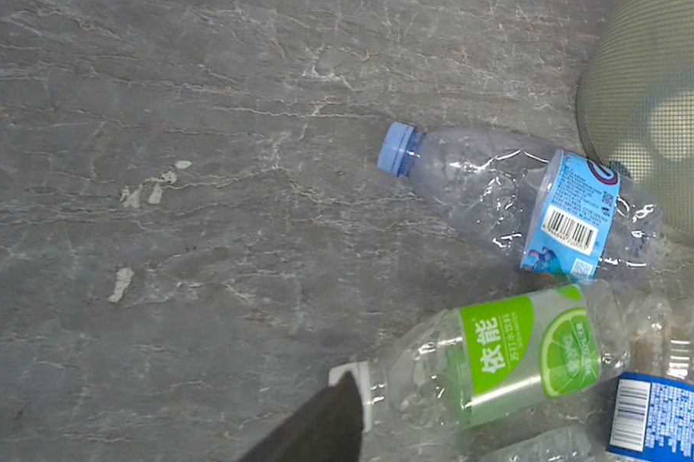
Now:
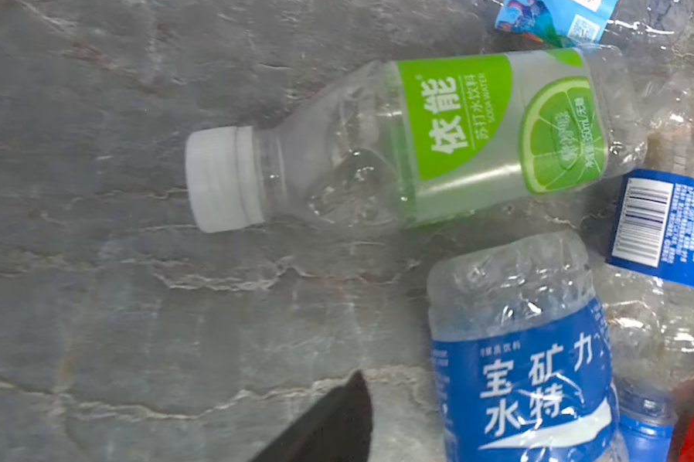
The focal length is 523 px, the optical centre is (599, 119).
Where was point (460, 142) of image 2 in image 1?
[500, 364]
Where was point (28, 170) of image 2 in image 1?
[220, 401]
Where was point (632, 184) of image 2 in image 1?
[622, 384]
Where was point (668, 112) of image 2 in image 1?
[648, 322]
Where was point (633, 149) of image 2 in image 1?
[621, 356]
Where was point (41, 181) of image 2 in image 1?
[226, 409]
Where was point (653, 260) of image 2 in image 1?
[639, 446]
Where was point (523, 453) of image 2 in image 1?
out of view
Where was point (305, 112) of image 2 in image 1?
[401, 349]
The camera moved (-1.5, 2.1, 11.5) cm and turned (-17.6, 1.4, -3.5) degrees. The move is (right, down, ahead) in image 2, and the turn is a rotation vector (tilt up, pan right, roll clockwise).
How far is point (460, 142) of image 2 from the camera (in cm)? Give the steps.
Same point in image 1: (500, 364)
Lens distortion: small, but non-square pixels can throw off triangulation
Depth by eye ≈ 18.6 cm
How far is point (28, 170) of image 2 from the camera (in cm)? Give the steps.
Same point in image 1: (220, 401)
Lens distortion: small, but non-square pixels can throw off triangulation
Depth by eye ≈ 17.7 cm
